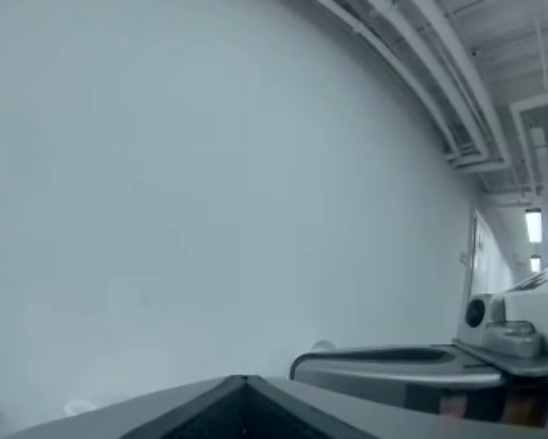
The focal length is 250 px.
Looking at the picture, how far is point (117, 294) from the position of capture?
1.948 feet

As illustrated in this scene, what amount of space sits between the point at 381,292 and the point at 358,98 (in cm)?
105.7

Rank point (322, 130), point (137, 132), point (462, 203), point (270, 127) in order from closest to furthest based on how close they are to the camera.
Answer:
1. point (137, 132)
2. point (270, 127)
3. point (322, 130)
4. point (462, 203)

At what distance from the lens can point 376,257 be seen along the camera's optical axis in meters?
1.286

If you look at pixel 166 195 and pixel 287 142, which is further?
pixel 287 142

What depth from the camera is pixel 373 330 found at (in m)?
1.229

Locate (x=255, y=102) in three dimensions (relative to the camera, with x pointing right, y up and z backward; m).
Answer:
(-0.064, 0.448, -0.937)

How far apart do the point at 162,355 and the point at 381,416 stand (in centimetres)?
76.0

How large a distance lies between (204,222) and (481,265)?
128.39 inches

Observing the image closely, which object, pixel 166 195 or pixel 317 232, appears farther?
pixel 317 232

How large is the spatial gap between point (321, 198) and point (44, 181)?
0.972m

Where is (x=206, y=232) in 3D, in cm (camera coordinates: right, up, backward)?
(-20.8, -3.8, -76.8)

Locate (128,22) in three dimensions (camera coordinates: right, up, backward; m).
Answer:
(-0.464, 0.685, -0.680)

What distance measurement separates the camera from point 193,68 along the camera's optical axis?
80.0cm

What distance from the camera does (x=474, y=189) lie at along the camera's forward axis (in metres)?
2.651

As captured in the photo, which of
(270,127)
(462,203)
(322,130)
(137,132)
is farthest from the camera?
(462,203)

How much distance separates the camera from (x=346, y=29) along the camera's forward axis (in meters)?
1.363

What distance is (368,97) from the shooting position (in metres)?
1.414

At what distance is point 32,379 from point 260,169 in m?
0.971

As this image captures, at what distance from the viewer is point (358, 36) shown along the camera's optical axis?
55.00 inches

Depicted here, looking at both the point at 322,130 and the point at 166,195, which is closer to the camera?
the point at 166,195

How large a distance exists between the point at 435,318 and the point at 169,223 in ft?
6.626

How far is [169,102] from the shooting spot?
0.742m
